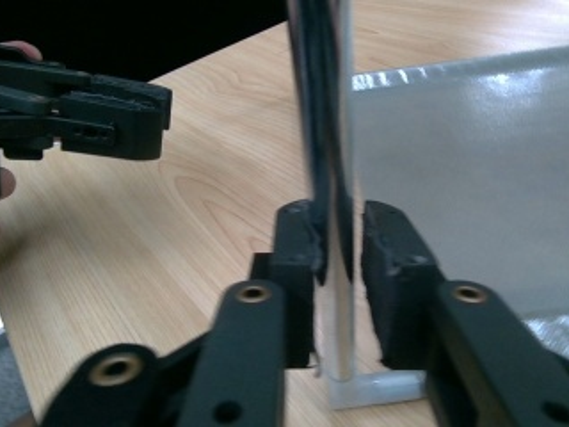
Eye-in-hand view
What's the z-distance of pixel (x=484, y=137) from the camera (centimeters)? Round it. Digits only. 25
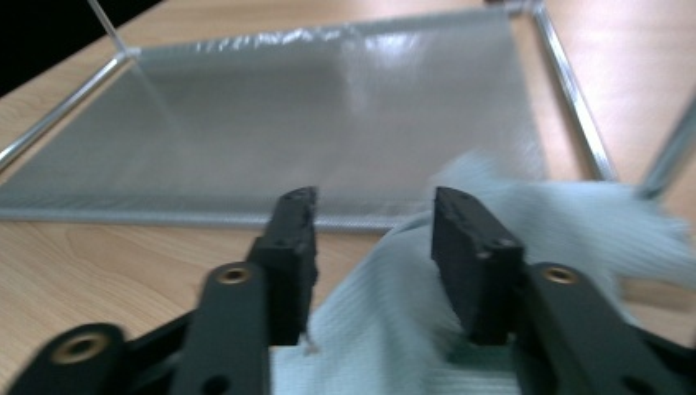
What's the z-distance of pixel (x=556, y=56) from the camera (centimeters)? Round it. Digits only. 29
